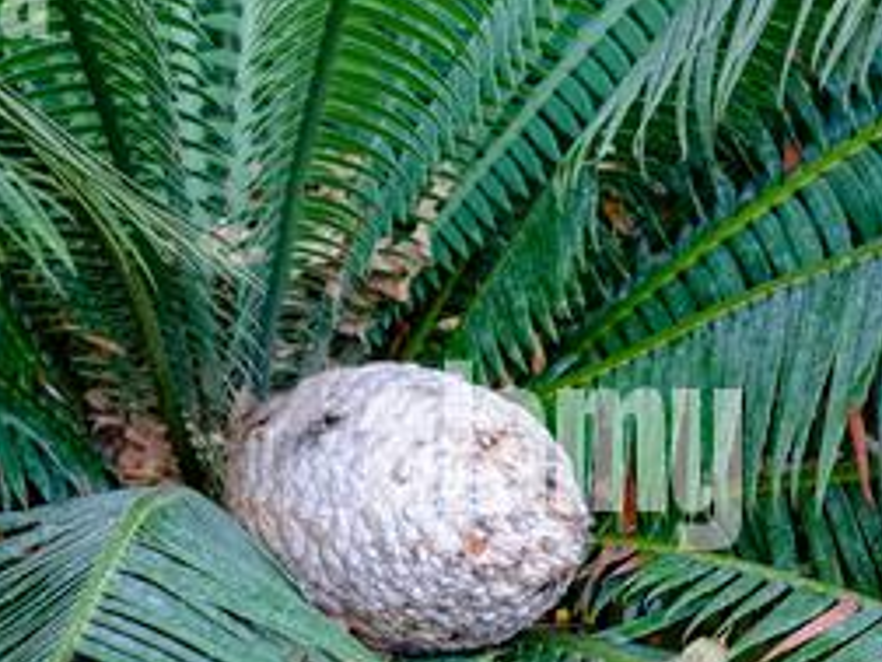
the seed cone at (411, 506) camera range	1.95 m
distance from camera to point (775, 334)	2.08 m
range point (362, 404) to the seed cone at (411, 506)	0.11 m
point (390, 492) distance from lens	1.96 m
